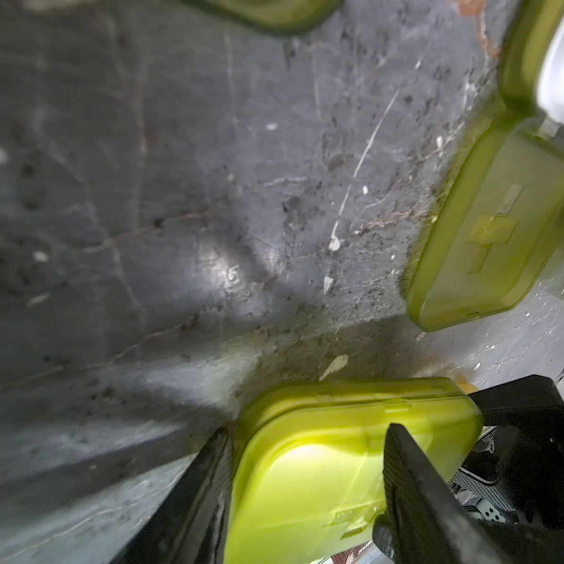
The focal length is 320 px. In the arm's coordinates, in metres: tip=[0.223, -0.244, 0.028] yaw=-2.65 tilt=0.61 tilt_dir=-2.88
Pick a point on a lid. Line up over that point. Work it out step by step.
Lid: at (321, 468)
Going straight down, the gripper lands at: (308, 448)
Offset right in the image ≈ 0.001 m
Offset up in the image ≈ -0.003 m
Image right, in the arm's axes = (cos(yaw), sin(yaw)) = (cos(-2.65), sin(-2.65)) = (-0.882, -0.472)
Image up, in the arm's axes = (-sin(yaw), cos(yaw)) = (0.472, -0.882)
Move = offset right × image right + offset up × image up = 0.001 × (-0.882, -0.472) + (-0.003) × (0.472, -0.882) = (-0.002, 0.002) m
Goal = tip + move = (0.223, -0.244) + (-0.002, 0.002) = (0.221, -0.242) m
Length of the move = √((-0.002)² + 0.002²) = 0.003 m
Already lined up (within 0.02 m)? 0.003 < 0.02, so yes
